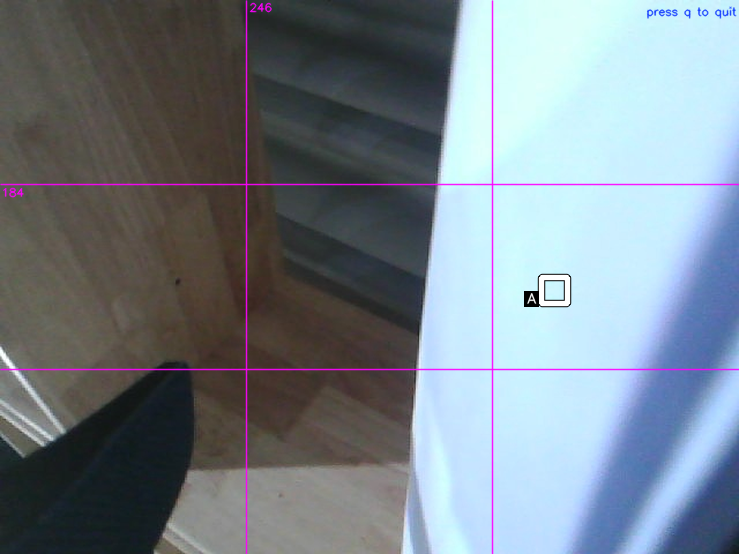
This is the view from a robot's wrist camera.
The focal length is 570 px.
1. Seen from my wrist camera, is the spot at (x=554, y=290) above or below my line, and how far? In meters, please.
up 0.041
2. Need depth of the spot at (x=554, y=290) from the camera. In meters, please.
0.073
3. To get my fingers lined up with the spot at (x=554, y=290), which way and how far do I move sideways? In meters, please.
right 0.023
